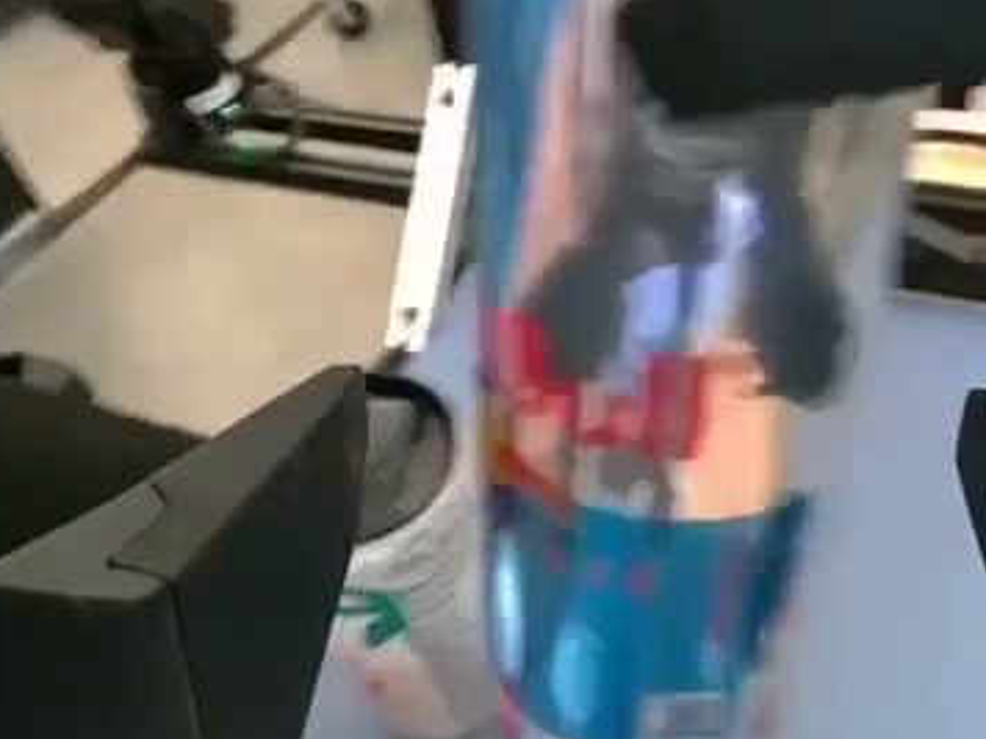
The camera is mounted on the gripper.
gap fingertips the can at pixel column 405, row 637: 15.7 cm.
